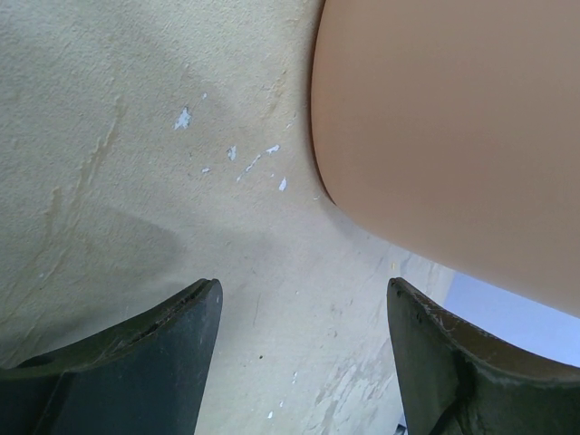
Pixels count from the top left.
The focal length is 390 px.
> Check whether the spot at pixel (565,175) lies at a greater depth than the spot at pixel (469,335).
Yep.
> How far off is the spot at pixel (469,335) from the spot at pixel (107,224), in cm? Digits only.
11.3
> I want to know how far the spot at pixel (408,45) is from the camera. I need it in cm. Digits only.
15.1
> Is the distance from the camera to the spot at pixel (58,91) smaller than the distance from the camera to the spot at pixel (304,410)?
Yep.
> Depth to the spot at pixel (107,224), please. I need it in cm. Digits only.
13.2
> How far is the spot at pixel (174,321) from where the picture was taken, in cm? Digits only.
10.1
